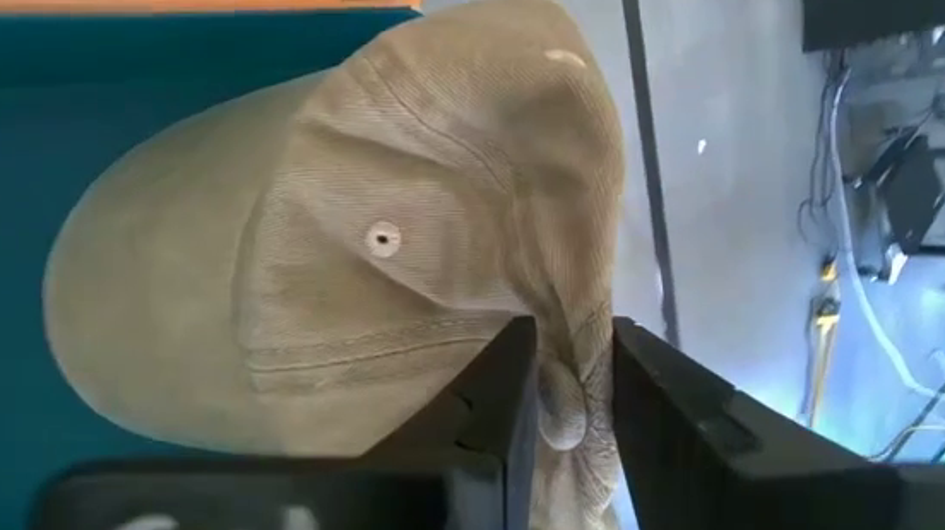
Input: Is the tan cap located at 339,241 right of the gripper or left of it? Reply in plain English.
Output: With the gripper as reference, the tan cap located at 339,241 sits to the left.
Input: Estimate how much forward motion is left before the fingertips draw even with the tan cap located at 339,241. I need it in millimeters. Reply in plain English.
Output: Depth-wise, along the approach, the tan cap located at 339,241 lies in front of the fingers by 13 mm.
